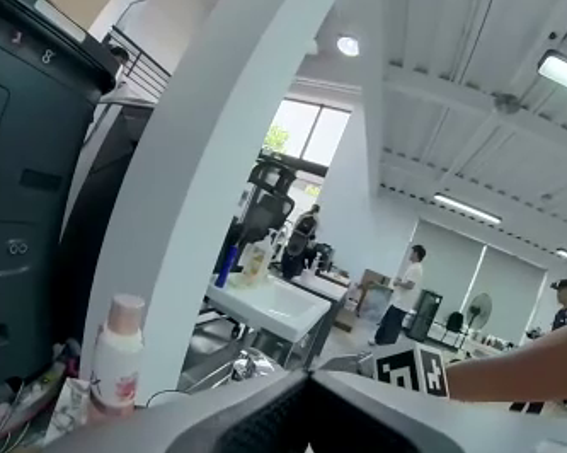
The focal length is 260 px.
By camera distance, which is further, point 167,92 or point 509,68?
point 509,68

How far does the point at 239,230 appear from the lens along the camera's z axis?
1.378m

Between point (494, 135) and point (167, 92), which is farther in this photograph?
point (494, 135)

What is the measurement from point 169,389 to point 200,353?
2.459 ft

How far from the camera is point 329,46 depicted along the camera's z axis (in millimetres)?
4587

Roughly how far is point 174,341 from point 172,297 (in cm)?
15.8

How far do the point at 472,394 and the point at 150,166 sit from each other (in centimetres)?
74.7

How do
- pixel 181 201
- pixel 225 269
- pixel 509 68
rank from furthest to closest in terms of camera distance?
pixel 509 68, pixel 225 269, pixel 181 201

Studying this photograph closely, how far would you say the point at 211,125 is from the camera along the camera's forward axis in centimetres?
54.0

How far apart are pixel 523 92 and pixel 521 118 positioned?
0.748 feet

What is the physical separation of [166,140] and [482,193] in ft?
13.372

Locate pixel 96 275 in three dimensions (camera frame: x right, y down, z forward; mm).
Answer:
(-502, 121, 605)

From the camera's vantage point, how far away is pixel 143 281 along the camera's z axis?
544 mm

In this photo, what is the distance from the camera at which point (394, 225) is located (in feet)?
14.206

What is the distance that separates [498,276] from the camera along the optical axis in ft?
11.561

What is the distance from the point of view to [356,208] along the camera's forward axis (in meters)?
4.623

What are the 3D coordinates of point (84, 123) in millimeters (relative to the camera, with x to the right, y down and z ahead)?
(-501, -265, 550)

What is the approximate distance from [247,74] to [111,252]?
54.3 centimetres

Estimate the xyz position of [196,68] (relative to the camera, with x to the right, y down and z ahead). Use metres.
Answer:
(-0.220, -0.396, 0.588)

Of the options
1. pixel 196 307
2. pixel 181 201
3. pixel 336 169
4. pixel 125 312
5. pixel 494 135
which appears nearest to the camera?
pixel 125 312

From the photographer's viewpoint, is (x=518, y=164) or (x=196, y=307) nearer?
(x=196, y=307)

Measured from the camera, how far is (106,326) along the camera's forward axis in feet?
0.678

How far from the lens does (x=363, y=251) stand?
4.517 meters
